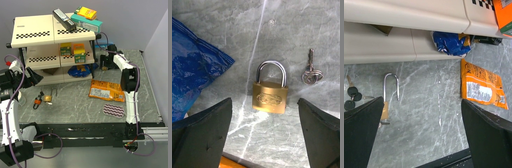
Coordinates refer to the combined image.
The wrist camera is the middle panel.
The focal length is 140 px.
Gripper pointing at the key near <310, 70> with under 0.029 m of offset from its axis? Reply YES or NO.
NO
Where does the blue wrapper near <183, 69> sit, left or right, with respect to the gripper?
Easy: left.
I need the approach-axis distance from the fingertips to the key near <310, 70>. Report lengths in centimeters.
I'd say 1.4 cm.
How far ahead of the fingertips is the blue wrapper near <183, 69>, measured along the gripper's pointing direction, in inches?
Still 0.4 in.
